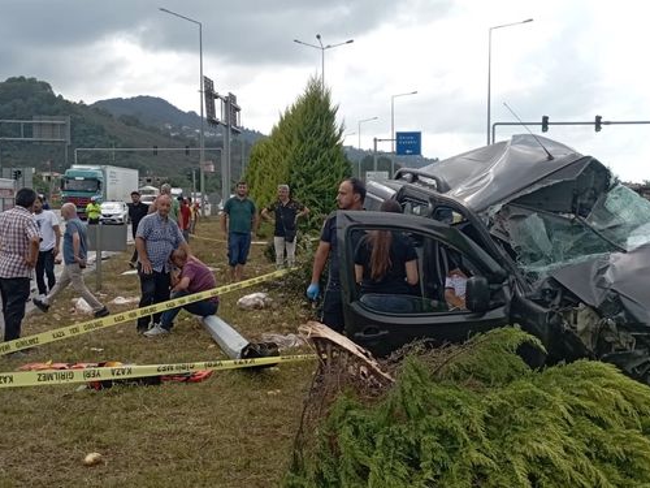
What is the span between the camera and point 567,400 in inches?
104

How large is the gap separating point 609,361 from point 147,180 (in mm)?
72690

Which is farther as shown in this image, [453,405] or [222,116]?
[222,116]

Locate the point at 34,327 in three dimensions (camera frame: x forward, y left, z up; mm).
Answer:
(9752, 3697, -1058)

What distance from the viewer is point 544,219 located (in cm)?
544

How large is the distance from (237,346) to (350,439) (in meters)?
4.36

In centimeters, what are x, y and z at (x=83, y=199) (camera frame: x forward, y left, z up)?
(4323, 1360, 249)

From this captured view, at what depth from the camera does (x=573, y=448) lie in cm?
247

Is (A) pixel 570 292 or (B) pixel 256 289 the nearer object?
(A) pixel 570 292

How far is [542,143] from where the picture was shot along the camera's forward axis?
627cm

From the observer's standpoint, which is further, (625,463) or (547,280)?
(547,280)

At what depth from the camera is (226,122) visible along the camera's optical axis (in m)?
26.2

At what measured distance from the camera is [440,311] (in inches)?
189

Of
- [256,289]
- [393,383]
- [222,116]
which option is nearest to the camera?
[393,383]

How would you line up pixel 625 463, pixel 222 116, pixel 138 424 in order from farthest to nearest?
pixel 222 116, pixel 138 424, pixel 625 463

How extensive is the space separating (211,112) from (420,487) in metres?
23.6

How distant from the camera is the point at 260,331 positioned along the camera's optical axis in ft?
30.2

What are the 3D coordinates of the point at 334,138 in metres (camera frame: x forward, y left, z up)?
(18.78, -0.24, 2.58)

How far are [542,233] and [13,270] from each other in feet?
17.1

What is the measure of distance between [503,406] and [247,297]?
8407 mm

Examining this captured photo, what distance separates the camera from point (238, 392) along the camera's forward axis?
6.32m

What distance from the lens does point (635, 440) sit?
2506 millimetres

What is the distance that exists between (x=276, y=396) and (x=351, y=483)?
3.58 m
